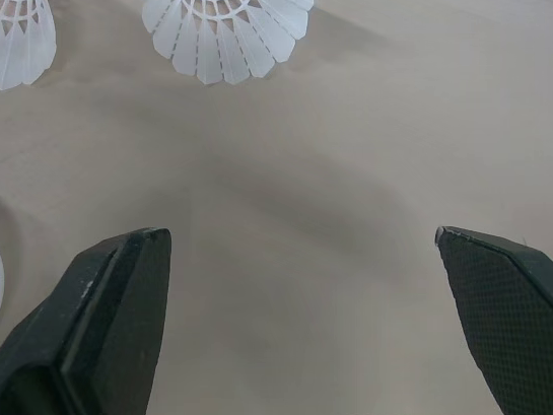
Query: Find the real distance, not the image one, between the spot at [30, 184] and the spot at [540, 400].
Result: Roughly 149mm in a straight line.
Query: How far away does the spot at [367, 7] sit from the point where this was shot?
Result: Approximately 194mm.
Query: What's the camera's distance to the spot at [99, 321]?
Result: Close to 60mm.
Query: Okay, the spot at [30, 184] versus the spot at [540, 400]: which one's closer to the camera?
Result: The spot at [540, 400] is nearer the lens.
